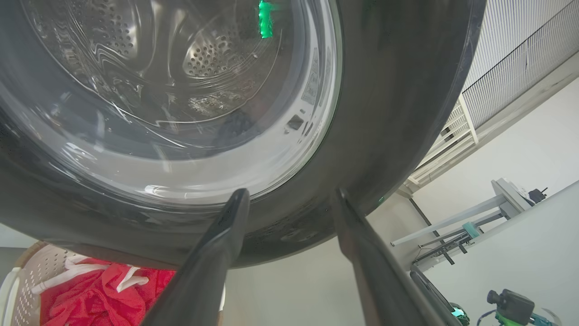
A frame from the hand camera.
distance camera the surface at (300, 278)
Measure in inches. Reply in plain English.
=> The camera is separated from the surface at (300, 278) by 32.4 in.
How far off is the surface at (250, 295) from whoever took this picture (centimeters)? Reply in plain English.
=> From where the picture was taken, the surface at (250, 295) is about 65.2 cm away.
